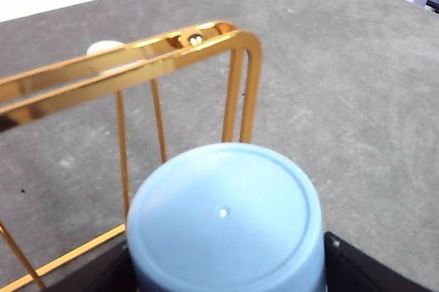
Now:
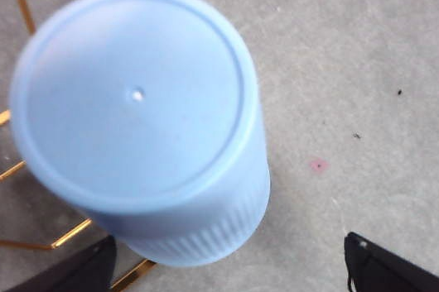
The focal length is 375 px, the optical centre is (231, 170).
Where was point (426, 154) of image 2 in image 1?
out of view
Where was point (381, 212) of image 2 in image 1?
out of view
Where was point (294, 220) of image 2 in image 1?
out of view
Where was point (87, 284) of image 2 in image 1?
on the gripper
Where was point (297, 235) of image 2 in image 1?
out of view
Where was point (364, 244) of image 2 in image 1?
on the gripper
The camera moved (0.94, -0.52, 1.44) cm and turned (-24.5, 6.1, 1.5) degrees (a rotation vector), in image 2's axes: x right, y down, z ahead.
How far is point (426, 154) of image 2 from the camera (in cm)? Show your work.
Match in image 1: out of view, so can't triangulate
Depth ≈ 26.5 cm
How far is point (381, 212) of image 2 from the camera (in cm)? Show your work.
Match in image 1: out of view, so can't triangulate
Depth ≈ 24.6 cm
